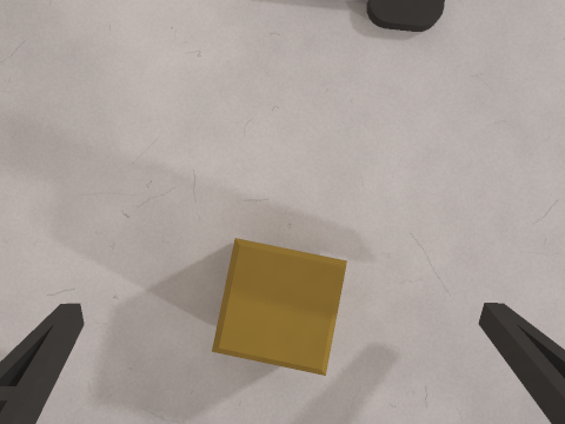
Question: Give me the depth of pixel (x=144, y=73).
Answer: 13 cm.

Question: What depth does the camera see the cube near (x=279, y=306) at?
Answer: 10 cm.

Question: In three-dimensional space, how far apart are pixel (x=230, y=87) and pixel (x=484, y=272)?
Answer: 9 cm.

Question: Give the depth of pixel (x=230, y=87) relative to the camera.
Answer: 13 cm.

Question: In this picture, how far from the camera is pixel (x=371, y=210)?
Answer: 13 cm.

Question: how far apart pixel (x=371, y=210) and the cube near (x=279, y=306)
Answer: 5 cm.

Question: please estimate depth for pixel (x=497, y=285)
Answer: 13 cm.

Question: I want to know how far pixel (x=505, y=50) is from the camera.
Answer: 14 cm.

